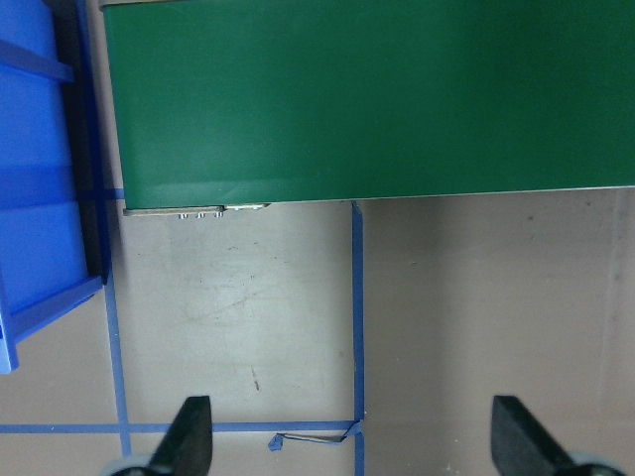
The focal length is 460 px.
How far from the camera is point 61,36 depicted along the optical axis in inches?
15.92

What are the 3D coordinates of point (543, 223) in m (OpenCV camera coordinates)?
(0.206, -0.015, 0.425)

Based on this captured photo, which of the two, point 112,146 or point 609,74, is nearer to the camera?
point 609,74

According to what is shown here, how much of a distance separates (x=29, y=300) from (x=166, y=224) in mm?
128

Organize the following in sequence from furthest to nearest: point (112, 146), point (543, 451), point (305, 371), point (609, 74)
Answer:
point (305, 371)
point (112, 146)
point (609, 74)
point (543, 451)

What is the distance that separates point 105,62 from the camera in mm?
408

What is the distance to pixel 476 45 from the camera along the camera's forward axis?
1.102 feet

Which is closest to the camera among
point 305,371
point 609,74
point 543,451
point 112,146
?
point 543,451

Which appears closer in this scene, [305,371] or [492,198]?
[492,198]

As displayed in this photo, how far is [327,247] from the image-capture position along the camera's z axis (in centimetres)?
43.2

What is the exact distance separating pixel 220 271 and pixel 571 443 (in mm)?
390

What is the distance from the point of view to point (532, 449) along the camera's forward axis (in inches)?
4.61

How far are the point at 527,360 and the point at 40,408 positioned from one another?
489 mm

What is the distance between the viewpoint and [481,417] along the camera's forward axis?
0.458 meters

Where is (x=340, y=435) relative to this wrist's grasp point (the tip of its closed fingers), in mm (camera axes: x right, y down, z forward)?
(8, 140, 303)

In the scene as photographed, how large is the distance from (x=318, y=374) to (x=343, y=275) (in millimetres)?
103

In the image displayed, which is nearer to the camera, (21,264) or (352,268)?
(21,264)

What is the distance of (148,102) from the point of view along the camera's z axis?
346 mm

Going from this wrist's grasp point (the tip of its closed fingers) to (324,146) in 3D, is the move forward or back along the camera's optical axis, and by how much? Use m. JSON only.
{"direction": "forward", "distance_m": 0.189}

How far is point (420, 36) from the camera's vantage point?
1.101 ft

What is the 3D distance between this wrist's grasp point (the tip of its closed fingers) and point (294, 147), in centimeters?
23.1

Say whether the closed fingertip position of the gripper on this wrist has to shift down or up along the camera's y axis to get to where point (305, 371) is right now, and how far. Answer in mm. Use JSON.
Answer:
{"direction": "down", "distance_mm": 72}

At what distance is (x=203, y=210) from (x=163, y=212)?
32mm

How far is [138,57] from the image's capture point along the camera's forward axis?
0.340 m

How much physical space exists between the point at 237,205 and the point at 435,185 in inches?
6.00

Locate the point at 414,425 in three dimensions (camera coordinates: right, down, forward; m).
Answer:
(0.094, 0.186, 0.461)

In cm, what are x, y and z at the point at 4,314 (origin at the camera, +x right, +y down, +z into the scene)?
(-21.1, 5.0, 30.6)
